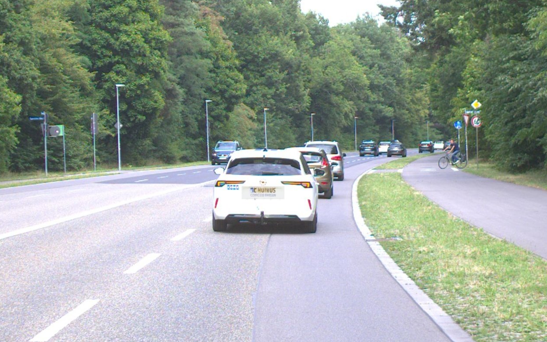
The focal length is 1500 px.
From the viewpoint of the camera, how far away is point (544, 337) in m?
11.6

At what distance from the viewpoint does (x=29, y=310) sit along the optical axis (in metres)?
13.5

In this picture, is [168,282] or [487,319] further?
[168,282]

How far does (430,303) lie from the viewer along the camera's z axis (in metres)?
14.6

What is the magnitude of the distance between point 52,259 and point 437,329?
26.3 ft

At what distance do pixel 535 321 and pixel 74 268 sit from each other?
22.6 feet

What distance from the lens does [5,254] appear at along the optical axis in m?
20.1

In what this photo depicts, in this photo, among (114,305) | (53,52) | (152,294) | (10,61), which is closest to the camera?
(114,305)

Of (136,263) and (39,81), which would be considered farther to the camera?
(39,81)

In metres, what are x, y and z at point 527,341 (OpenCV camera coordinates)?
(1.95, 1.30, 11.53)

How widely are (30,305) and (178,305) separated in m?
1.36

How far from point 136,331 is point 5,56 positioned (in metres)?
58.7

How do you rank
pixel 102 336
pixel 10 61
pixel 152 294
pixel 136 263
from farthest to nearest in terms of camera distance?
pixel 10 61 → pixel 136 263 → pixel 152 294 → pixel 102 336

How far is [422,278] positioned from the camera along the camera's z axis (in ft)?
56.2

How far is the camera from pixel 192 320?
12695mm

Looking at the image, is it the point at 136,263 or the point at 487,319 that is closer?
the point at 487,319

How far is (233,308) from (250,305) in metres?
0.22

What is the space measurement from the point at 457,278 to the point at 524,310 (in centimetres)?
358

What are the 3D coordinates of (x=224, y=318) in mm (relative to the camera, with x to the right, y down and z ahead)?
(-423, 1267, 12922)

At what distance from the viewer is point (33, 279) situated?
16.4 metres

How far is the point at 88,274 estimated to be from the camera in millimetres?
17056

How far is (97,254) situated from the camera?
2014 centimetres

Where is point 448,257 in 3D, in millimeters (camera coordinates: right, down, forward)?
(2290, 1122, 19632)
